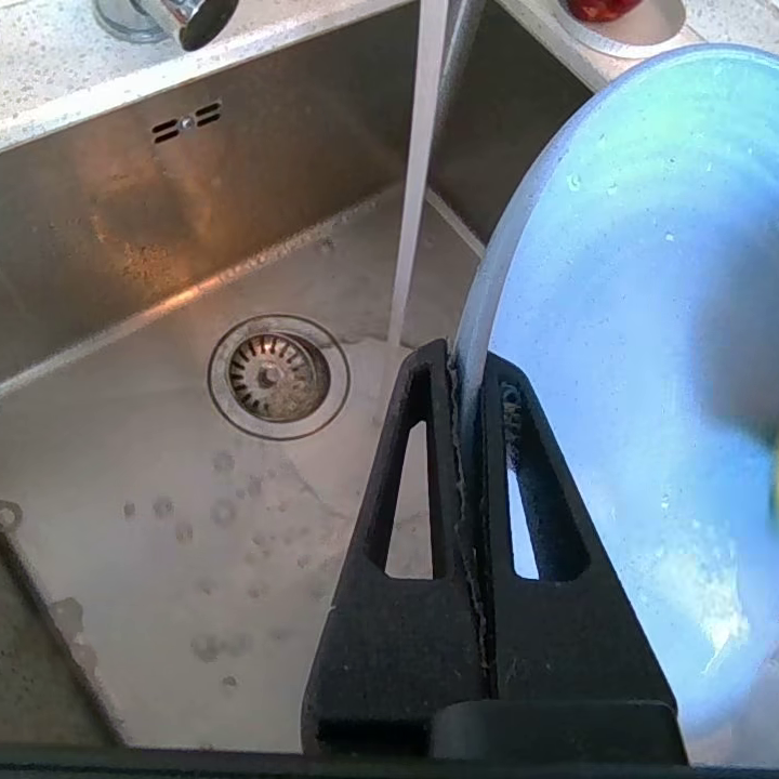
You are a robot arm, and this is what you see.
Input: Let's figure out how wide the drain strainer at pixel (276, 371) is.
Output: 12.1 centimeters.
